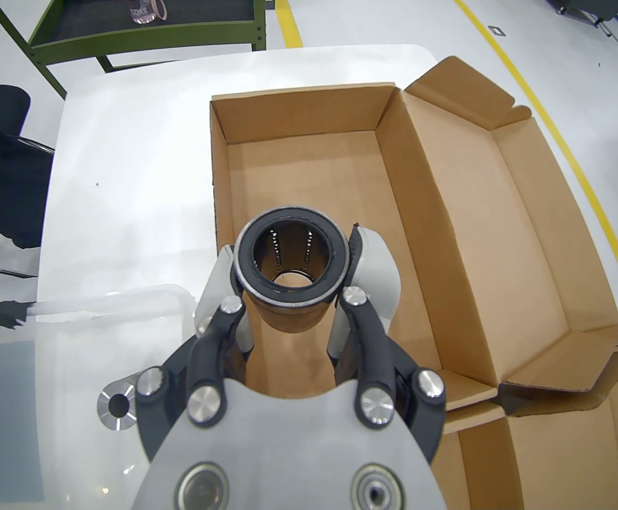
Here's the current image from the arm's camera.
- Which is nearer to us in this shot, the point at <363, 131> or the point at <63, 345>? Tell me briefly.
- The point at <63, 345> is in front.
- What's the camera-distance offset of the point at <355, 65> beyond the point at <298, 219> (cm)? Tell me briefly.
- It's 23.3 cm deeper.
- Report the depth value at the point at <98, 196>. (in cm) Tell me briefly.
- It's 27.4 cm away.
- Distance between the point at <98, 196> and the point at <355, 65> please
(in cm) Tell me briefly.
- approx 40.4 cm
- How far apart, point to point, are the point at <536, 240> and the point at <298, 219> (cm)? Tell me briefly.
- About 35.3 cm.
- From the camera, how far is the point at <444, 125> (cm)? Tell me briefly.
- The camera is 26.6 cm from the point at <444, 125>.
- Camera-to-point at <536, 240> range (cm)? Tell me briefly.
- 28.1 cm from the camera.
